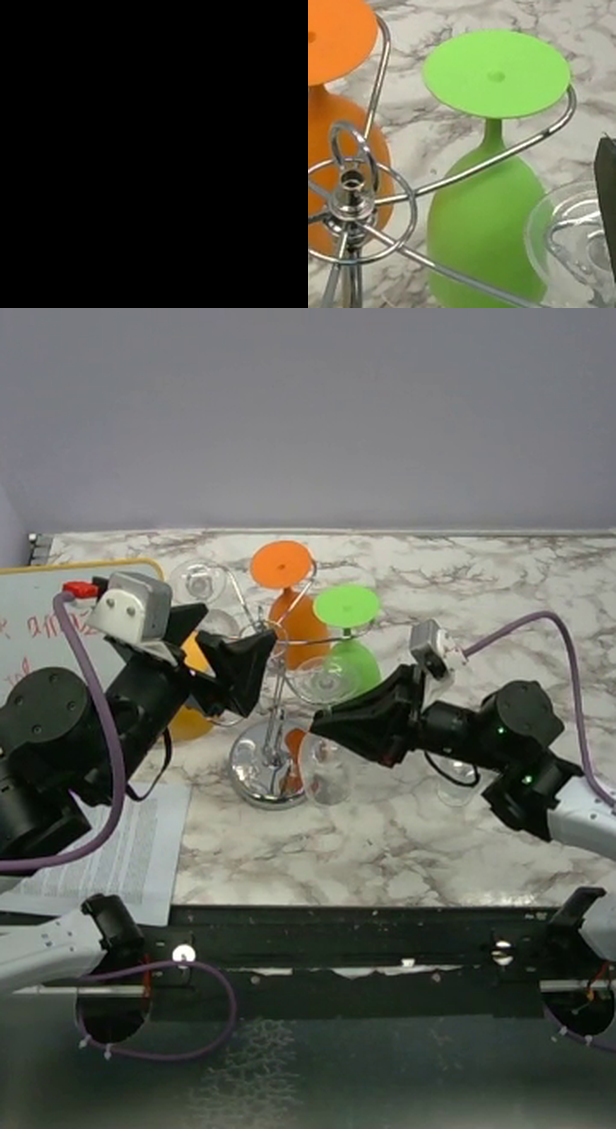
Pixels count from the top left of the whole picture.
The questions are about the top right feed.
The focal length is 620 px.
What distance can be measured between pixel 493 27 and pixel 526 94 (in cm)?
58.9

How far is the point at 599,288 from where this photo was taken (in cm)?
25.0

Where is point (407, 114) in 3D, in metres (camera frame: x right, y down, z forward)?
(-0.066, -0.048, 0.749)

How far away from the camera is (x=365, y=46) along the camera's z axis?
0.317m

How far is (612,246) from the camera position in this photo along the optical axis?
14.0 centimetres

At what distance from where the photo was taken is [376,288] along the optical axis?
0.605 metres

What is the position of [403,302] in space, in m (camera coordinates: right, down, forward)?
(-0.054, 0.136, 0.601)

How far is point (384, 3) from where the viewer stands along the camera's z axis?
2.867 ft

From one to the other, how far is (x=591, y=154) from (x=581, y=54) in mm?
185

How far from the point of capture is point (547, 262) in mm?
256

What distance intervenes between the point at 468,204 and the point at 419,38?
0.517 m

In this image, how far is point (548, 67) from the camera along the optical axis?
1.074 feet

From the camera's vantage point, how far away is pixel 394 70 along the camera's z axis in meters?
0.793

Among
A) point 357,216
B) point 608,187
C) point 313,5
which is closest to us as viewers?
point 608,187

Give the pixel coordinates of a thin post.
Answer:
(350, 194)

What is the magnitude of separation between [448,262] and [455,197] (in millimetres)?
42

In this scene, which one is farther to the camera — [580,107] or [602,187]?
[580,107]
